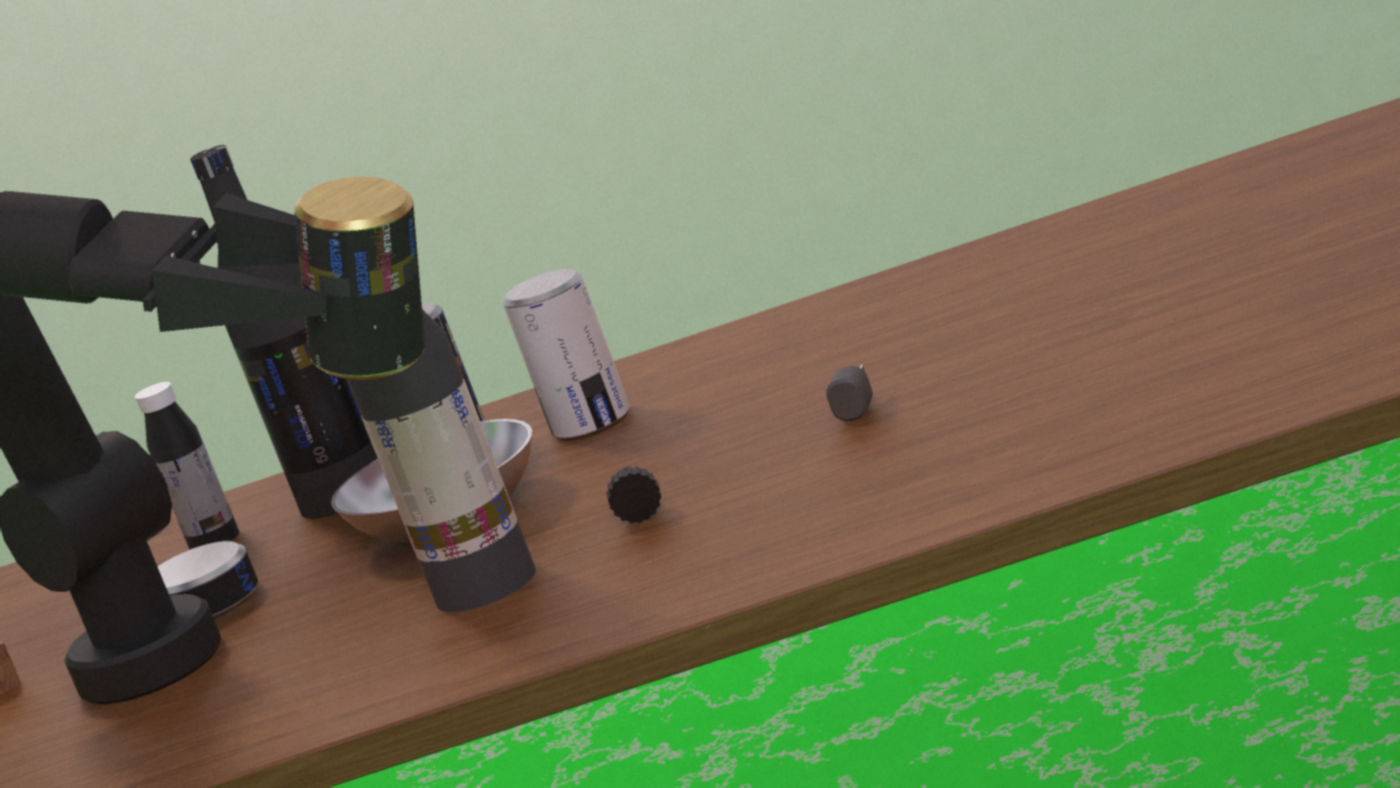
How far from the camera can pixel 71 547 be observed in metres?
2.521

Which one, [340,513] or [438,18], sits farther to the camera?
[438,18]

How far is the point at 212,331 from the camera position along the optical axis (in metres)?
5.042

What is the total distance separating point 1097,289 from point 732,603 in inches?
19.81

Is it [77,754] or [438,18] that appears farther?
[438,18]

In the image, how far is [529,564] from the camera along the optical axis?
252.1 cm

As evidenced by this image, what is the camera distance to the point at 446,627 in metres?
2.485

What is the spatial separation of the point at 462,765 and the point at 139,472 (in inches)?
70.43

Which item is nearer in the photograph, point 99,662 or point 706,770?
point 99,662

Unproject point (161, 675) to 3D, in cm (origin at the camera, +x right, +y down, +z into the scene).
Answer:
(-38.8, 20.3, 256.0)

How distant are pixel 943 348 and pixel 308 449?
511 millimetres

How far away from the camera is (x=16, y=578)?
2.950 m

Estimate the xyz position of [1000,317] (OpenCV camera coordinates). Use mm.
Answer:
(229, -58, 2714)

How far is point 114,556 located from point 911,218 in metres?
2.406

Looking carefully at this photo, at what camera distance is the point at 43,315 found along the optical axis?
16.640ft

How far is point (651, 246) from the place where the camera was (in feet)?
16.071

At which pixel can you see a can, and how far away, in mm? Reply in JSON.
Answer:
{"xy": [361, 276], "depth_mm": 2200}

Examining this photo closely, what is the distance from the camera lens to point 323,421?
279.5cm
